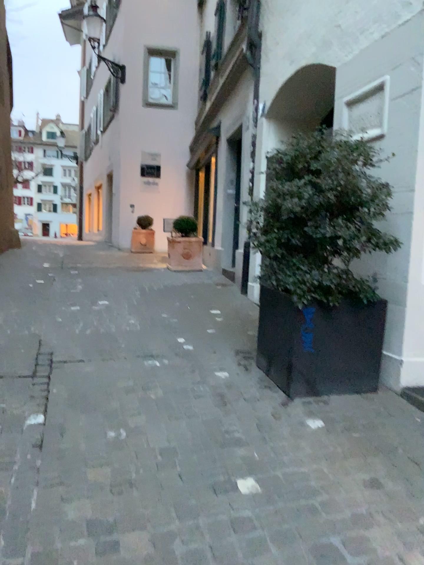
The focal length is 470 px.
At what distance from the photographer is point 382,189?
2730mm

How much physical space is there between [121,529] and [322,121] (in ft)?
10.8

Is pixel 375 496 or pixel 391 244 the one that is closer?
pixel 375 496

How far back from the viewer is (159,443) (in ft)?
7.36

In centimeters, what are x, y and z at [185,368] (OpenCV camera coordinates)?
(-18, 64, 323)

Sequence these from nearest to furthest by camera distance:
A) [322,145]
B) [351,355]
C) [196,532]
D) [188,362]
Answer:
[196,532], [322,145], [351,355], [188,362]

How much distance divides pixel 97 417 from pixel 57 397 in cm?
36

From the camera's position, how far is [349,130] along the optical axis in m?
3.56

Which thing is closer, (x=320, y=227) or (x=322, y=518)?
(x=322, y=518)

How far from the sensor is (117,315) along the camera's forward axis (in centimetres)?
442

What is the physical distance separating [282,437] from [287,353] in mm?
648

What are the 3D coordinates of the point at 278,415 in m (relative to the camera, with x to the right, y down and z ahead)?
(0.37, 0.76, 2.57)

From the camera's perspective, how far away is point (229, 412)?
259 centimetres

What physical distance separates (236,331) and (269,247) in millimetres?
1390

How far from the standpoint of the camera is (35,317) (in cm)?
417

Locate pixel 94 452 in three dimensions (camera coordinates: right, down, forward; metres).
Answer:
(-0.54, 0.81, 2.16)

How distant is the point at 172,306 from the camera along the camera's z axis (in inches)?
189

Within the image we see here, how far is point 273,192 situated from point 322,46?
6.20 ft

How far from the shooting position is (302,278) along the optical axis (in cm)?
275

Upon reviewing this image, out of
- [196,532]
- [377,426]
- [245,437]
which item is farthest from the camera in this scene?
[377,426]

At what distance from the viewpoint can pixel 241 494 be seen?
1885 millimetres

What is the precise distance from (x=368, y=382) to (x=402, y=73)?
1.95 m

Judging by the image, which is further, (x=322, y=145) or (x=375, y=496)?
(x=322, y=145)
